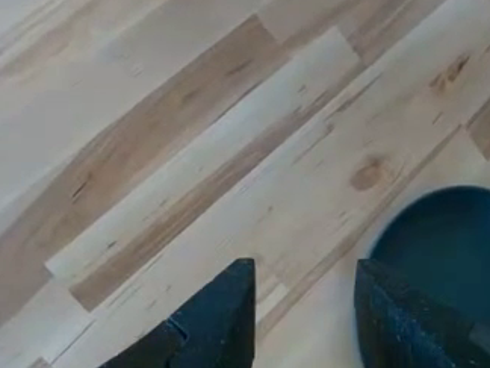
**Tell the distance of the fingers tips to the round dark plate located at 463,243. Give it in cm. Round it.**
Around 34 cm.

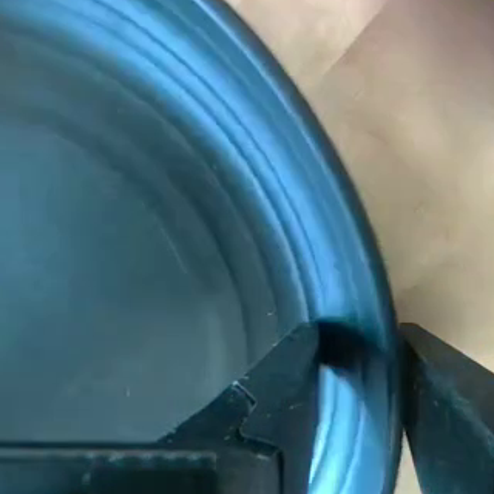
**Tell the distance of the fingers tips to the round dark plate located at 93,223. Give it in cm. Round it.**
Around 6 cm.

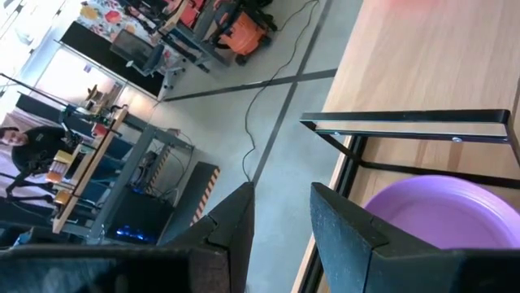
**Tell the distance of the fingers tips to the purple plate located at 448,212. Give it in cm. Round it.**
Around 32 cm.

